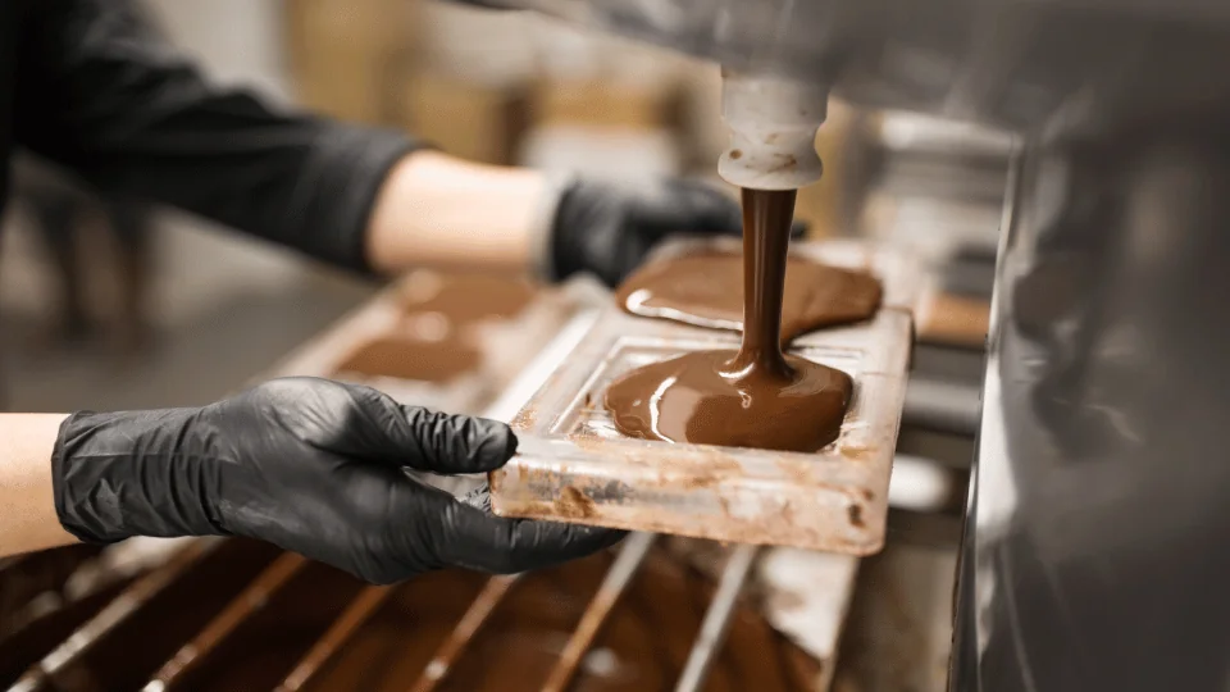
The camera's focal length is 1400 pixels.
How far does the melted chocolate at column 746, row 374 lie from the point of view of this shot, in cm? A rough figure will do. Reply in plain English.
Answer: The melted chocolate at column 746, row 374 lies at roughly 52 cm from the camera.
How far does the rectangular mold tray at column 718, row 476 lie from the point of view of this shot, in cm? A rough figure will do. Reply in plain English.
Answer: The rectangular mold tray at column 718, row 476 lies at roughly 46 cm from the camera.
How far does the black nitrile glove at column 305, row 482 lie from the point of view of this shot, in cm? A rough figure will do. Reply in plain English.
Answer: The black nitrile glove at column 305, row 482 lies at roughly 50 cm from the camera.
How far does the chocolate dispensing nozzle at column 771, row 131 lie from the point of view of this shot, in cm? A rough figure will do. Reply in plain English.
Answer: The chocolate dispensing nozzle at column 771, row 131 lies at roughly 45 cm from the camera.
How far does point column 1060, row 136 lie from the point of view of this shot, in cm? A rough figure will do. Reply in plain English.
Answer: Point column 1060, row 136 lies at roughly 40 cm from the camera.
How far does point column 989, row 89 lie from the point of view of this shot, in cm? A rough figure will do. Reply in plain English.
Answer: Point column 989, row 89 lies at roughly 39 cm from the camera.
